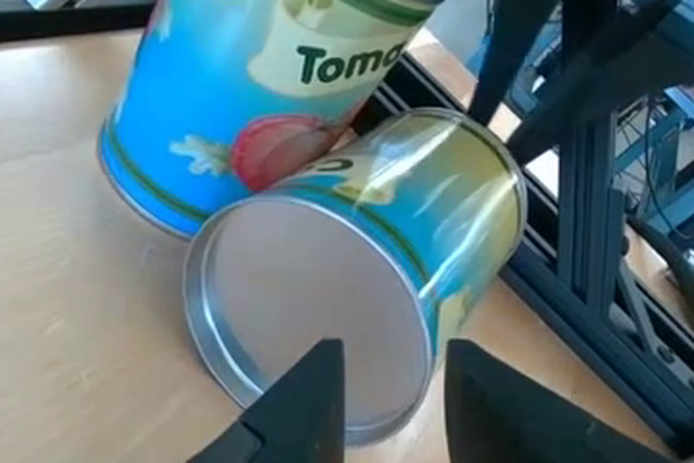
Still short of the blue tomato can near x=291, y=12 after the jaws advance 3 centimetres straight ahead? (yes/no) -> Yes.
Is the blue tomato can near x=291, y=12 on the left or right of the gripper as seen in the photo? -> left
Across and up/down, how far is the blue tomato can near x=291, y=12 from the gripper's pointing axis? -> Left by 2.2 centimetres, then up by 6.1 centimetres.
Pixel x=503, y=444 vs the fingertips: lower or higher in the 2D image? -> Lower.
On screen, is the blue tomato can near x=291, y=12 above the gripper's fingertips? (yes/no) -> Yes.
